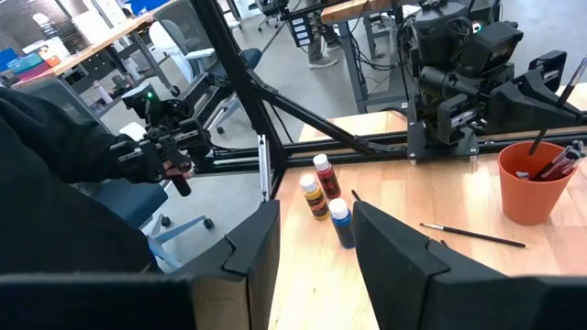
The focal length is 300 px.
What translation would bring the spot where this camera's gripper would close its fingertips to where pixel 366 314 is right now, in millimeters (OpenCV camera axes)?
(96, 201, 317)

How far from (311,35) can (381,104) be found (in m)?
0.652

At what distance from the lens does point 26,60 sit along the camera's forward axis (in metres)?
2.992

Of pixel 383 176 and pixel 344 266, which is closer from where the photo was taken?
pixel 344 266

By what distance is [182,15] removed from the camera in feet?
8.957

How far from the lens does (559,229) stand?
0.420 m

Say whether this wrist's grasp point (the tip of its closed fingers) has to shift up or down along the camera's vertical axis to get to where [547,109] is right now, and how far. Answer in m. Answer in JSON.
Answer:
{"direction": "up", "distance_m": 0.077}

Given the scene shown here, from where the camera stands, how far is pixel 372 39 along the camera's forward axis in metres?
2.849

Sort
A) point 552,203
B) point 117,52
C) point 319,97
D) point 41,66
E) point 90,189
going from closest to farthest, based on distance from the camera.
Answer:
point 552,203
point 90,189
point 319,97
point 41,66
point 117,52

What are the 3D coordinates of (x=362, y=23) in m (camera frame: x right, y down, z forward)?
(0.695, -1.372, 2.915)

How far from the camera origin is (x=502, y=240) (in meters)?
0.432

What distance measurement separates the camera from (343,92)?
8.321ft

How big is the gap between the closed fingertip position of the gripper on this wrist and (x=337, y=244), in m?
0.445

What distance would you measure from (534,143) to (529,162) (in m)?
0.041

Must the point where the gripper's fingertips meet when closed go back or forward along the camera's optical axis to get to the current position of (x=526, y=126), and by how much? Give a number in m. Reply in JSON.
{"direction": "forward", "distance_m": 0.237}

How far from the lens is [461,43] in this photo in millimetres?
399

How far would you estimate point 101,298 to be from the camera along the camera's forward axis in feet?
0.111

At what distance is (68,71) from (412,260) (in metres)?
4.374

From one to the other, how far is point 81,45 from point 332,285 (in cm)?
412.5

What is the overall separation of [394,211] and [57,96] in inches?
64.36

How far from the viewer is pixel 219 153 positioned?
860 mm

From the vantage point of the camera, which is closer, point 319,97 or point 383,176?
point 383,176

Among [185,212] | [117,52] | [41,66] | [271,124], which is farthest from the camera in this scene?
[117,52]

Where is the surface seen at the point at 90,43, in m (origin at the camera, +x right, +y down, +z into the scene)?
(-2.312, -1.366, 3.377)

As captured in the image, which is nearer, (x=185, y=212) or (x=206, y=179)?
(x=185, y=212)

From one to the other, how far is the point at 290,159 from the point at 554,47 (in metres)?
2.426

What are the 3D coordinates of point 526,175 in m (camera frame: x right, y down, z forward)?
(0.295, 0.016, 0.372)
